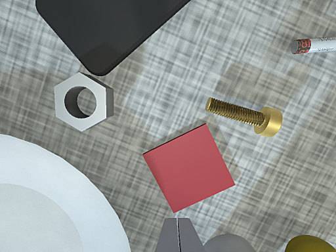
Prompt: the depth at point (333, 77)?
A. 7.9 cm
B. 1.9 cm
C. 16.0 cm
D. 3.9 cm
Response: C. 16.0 cm

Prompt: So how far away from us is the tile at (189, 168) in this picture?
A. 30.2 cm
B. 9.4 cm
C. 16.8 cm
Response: C. 16.8 cm

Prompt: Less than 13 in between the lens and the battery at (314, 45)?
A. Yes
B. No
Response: A. Yes

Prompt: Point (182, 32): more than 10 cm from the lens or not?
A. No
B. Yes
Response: B. Yes

